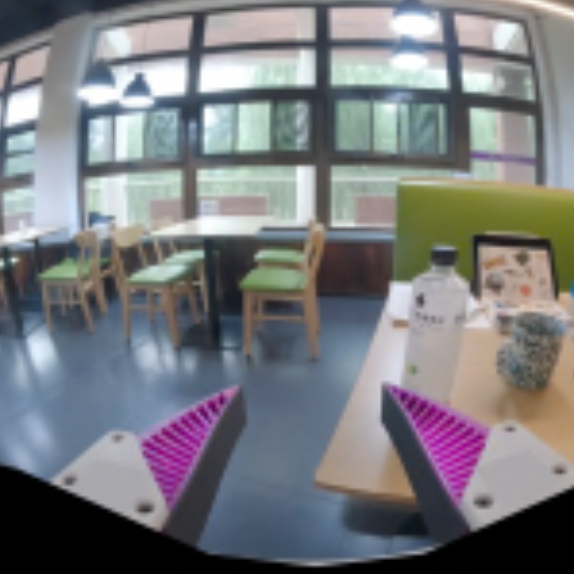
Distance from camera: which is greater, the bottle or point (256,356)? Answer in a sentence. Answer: Between the bottle and point (256,356), the more distant from the lens is point (256,356).
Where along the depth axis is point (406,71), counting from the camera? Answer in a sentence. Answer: From the viewpoint of this photo, point (406,71) is 8.5 feet away.
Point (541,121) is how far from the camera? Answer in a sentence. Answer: The range from the camera to point (541,121) is 7.9 feet.
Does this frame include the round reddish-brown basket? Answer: Nope
